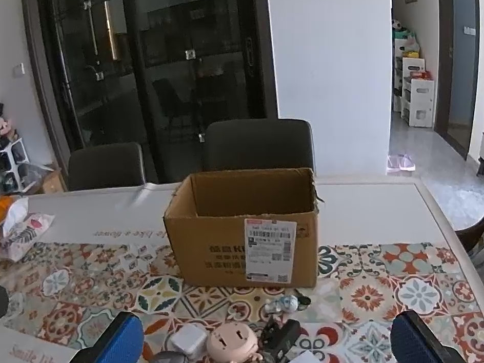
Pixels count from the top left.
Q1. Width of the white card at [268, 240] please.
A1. 2.8 inches

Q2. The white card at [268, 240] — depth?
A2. 18.1 inches

